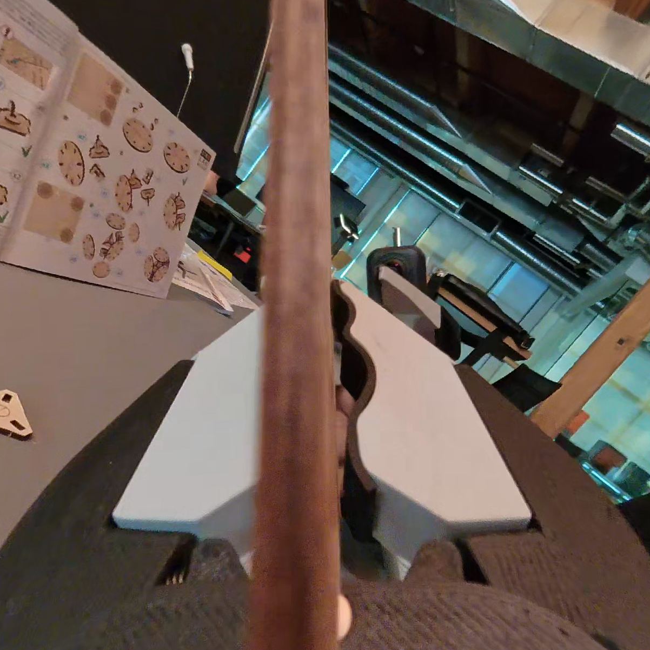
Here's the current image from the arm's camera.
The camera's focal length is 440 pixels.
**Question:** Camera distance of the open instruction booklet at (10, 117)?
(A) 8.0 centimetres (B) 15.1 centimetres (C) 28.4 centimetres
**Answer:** (C) 28.4 centimetres

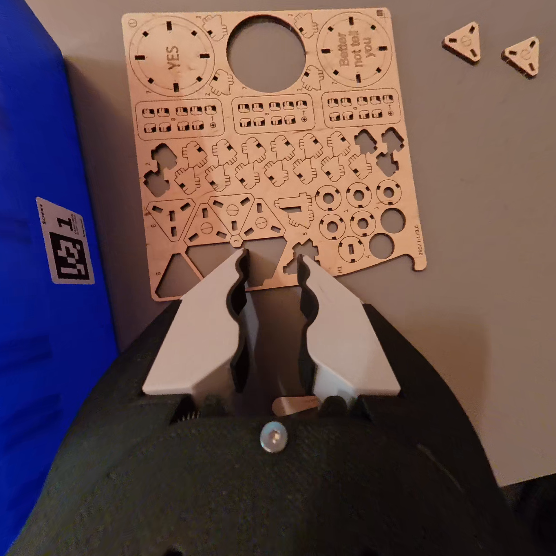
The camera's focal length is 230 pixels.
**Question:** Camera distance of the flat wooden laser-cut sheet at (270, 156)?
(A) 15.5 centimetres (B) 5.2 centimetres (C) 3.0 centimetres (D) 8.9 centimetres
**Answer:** (A) 15.5 centimetres

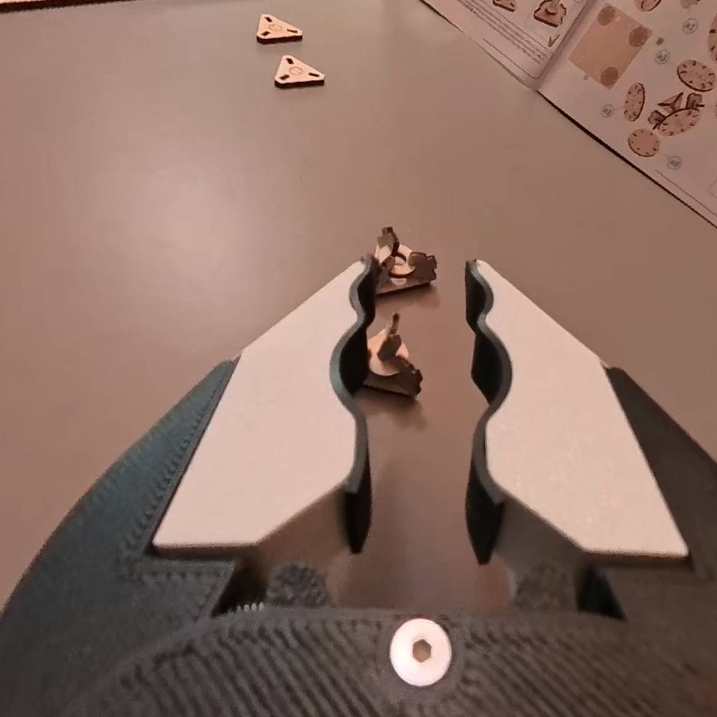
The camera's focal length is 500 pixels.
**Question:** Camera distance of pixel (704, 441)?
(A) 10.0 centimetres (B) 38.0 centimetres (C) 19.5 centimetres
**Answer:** (C) 19.5 centimetres

